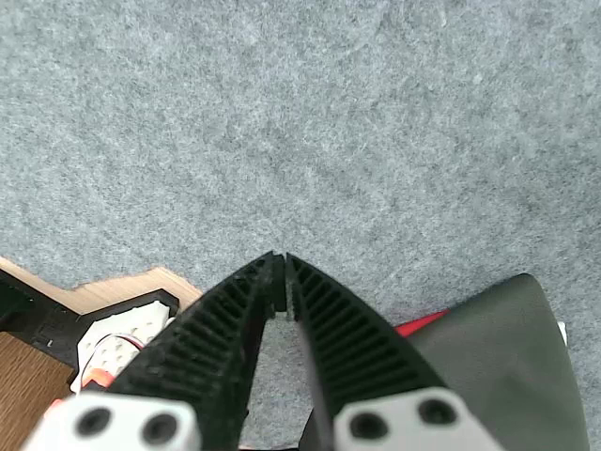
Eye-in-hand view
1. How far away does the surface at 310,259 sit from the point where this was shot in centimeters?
~25.3 cm
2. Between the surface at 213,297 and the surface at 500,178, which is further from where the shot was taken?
the surface at 500,178
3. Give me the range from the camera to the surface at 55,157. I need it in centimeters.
~23.0 cm
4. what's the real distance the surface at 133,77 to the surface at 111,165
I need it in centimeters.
~5.0 cm
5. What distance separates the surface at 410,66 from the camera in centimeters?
~20.7 cm
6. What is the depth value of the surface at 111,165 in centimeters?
~23.2 cm
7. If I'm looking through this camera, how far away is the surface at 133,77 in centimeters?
~21.3 cm
